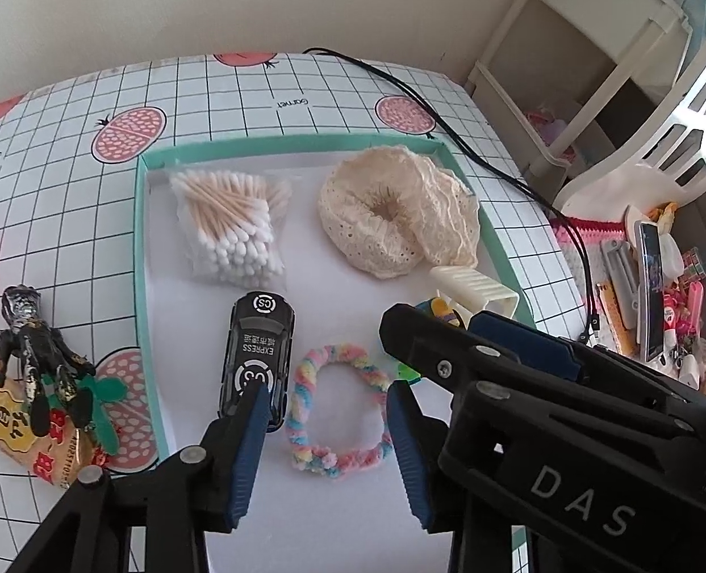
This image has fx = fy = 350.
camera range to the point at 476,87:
17 in
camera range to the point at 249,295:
7 in
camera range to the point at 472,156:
12 in
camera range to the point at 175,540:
2 in
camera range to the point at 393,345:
5 in
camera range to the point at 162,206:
7 in
